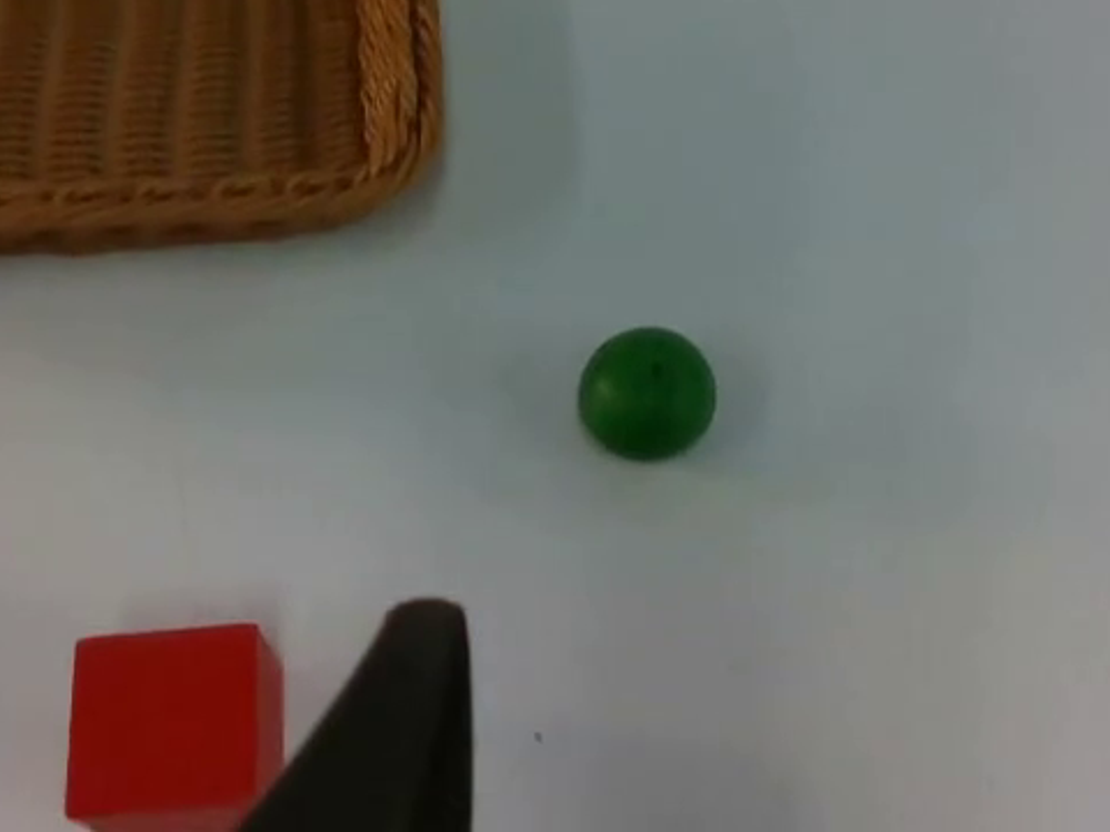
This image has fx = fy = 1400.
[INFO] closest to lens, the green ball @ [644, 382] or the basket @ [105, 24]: the green ball
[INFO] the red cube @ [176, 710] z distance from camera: 15 in
